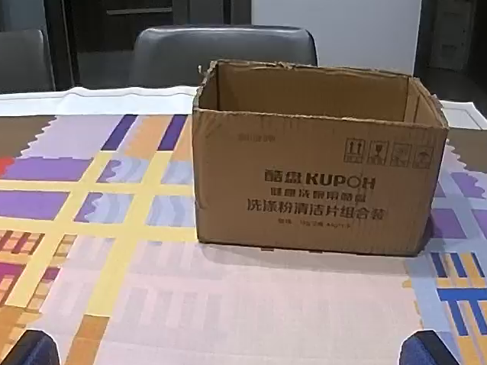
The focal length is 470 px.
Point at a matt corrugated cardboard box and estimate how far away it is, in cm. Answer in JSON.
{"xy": [320, 166], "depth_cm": 41.6}
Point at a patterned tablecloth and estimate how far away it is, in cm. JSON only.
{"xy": [235, 353], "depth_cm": 37.0}
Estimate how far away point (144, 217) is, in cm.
53.2
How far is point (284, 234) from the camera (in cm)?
46.8
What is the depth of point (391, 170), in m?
0.41
